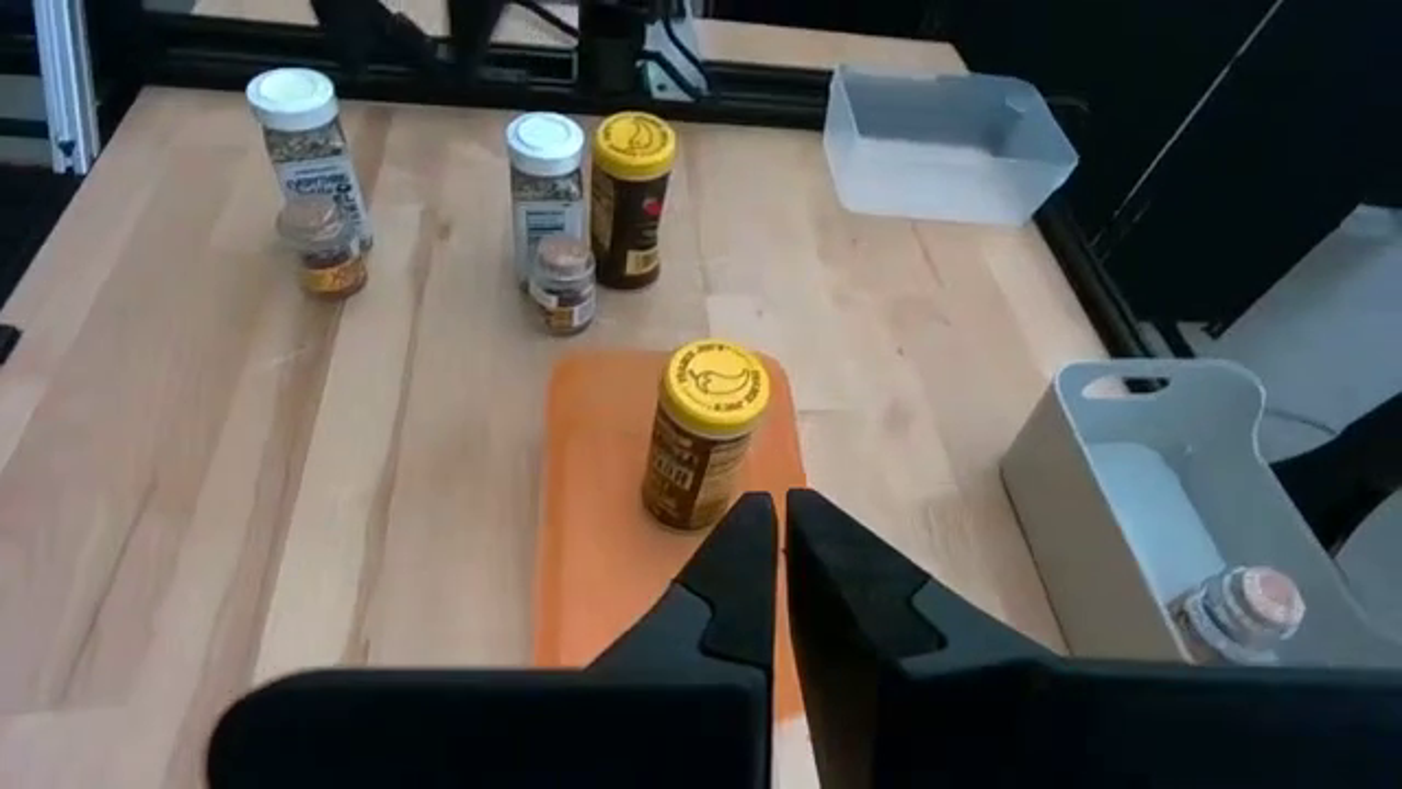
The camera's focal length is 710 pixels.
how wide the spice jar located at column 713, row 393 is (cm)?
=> I'd estimate 4.3 centimeters.
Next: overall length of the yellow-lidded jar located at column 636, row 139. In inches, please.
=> Roughly 4.4 inches at its longest.
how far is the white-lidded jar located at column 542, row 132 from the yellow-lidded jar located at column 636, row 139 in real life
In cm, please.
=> About 5.4 centimeters.
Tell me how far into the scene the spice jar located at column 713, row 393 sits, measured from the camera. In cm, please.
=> I'd say 31.1 centimeters.
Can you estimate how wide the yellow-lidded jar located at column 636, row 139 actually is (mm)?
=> About 44 millimeters, judging by the image.
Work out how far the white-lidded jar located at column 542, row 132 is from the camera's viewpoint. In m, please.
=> Roughly 0.407 meters from the viewpoint.
